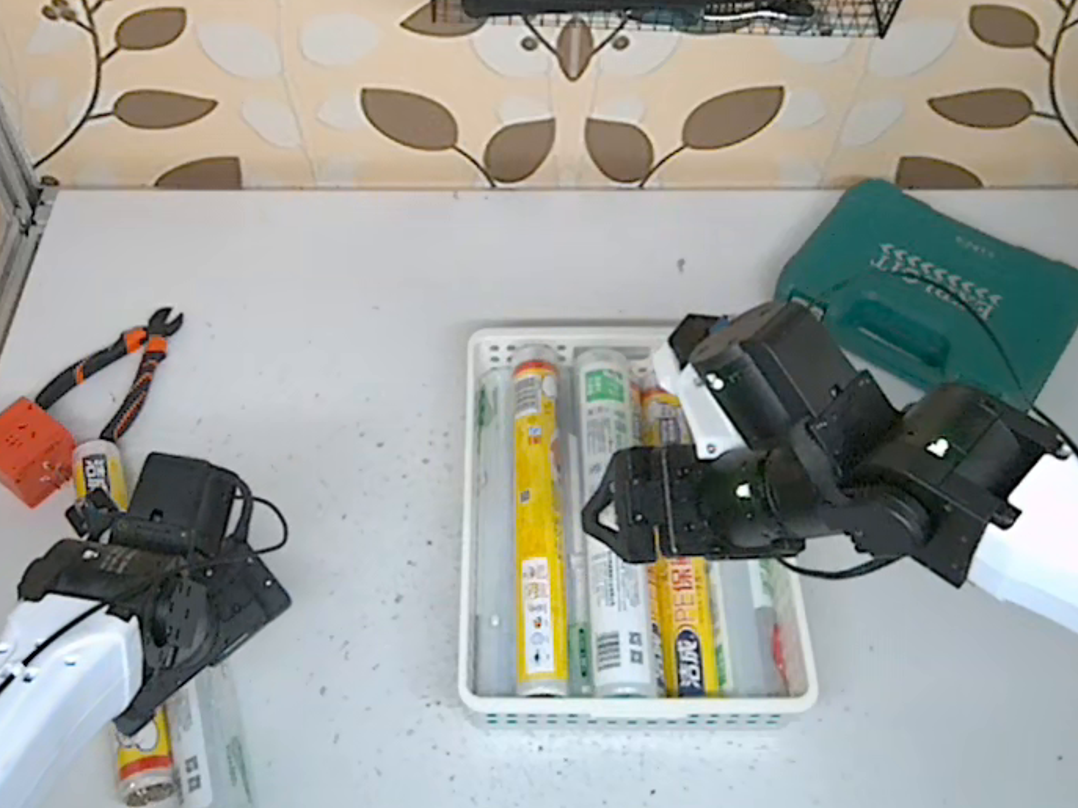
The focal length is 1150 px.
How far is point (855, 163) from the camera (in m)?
1.239
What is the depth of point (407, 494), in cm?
100.5
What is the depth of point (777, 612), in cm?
89.5
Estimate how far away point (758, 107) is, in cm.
117.6
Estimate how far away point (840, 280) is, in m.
1.095
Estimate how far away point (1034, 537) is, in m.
0.493
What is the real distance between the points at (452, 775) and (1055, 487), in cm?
52.3
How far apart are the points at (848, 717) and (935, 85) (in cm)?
62.4
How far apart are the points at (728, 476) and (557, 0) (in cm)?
41.0
